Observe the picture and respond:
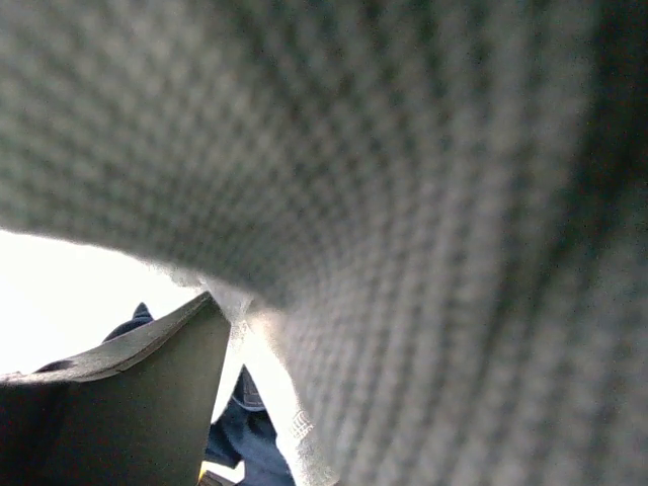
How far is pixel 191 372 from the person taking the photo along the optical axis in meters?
0.105

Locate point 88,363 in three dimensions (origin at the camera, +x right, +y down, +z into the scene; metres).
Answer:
(-0.046, 0.023, 0.076)

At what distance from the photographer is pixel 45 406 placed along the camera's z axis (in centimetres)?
5.0

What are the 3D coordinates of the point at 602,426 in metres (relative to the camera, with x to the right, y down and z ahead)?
(0.038, 0.025, 0.054)

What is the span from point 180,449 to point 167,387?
0.066ft

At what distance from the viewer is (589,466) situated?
5.9cm

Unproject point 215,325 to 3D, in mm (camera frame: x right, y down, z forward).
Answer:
(-36, 25, 126)

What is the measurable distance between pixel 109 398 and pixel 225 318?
0.071 m

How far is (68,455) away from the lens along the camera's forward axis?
5.9cm

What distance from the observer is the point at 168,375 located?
89 mm

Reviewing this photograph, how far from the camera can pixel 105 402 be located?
0.211ft

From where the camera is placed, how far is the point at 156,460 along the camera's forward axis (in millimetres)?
84

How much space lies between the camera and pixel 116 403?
0.221 feet

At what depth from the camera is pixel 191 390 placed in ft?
0.341
